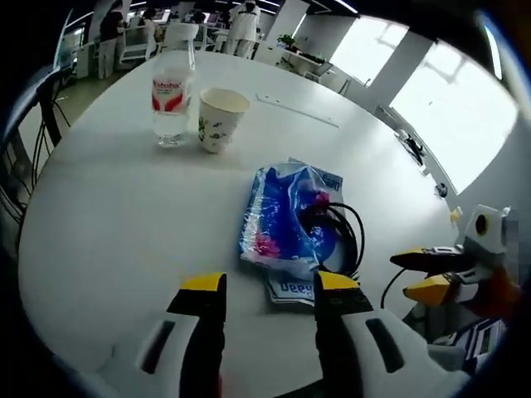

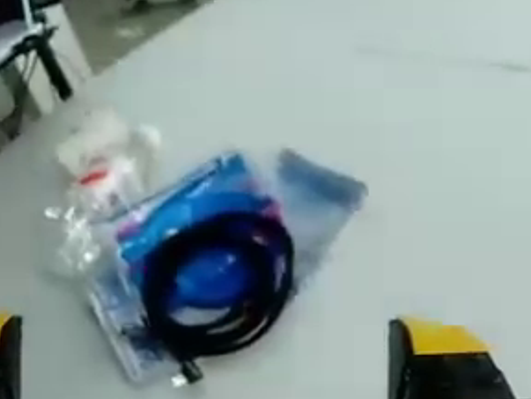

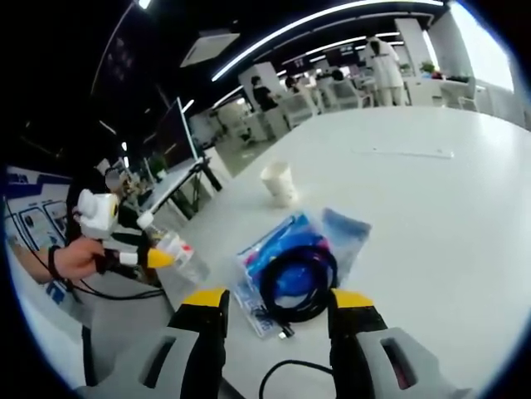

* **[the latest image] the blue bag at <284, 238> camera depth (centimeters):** 27.0
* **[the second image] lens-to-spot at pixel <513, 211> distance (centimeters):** 26.8
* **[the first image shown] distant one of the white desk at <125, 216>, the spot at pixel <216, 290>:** white desk at <125, 216>
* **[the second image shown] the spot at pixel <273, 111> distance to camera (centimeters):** 44.0
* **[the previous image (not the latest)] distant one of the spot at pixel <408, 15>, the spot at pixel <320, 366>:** spot at pixel <408, 15>
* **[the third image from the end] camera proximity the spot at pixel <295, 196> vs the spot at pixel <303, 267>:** spot at pixel <303, 267>
